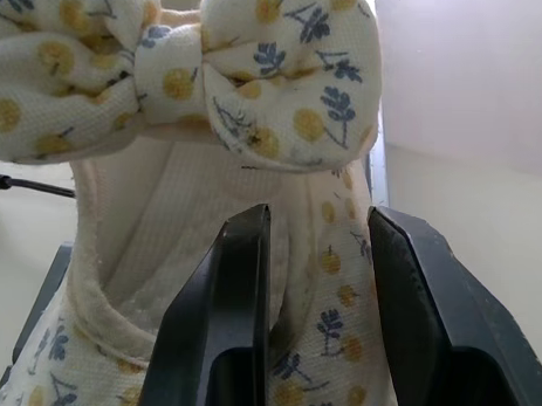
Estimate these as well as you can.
camera-to-spotted bow located at (162, 57) distance	0.068 meters
estimated depth of point (349, 16)	0.066 meters
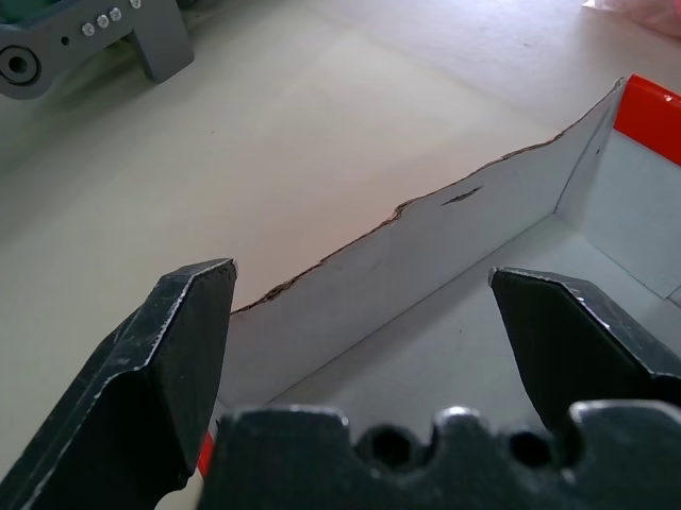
camera-to-point (438, 196) distance	0.134 meters
estimated depth of point (259, 136)	0.238 meters
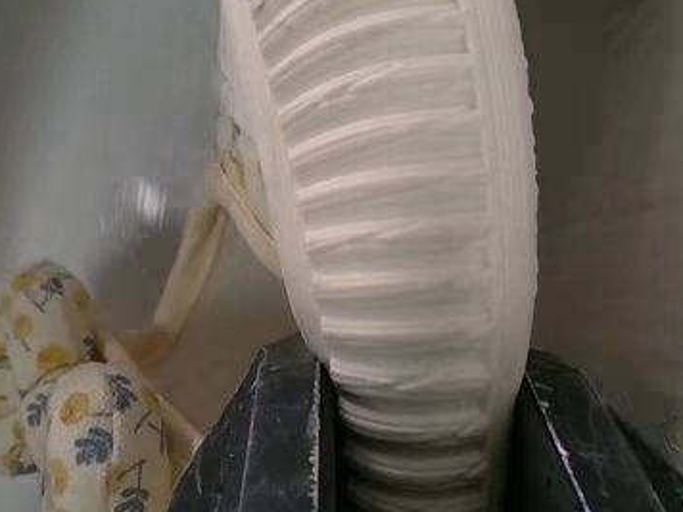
camera-to-shoe located at (386, 179) distance	0.068 meters
estimated depth of point (233, 457)	0.068 meters
